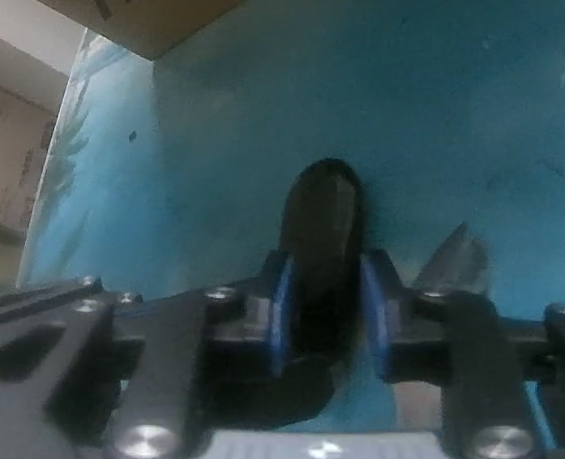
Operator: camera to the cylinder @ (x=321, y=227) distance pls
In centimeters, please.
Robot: It's about 16 cm away.
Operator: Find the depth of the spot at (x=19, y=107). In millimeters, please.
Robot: Roughly 1340 mm.
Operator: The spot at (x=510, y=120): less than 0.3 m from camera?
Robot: yes
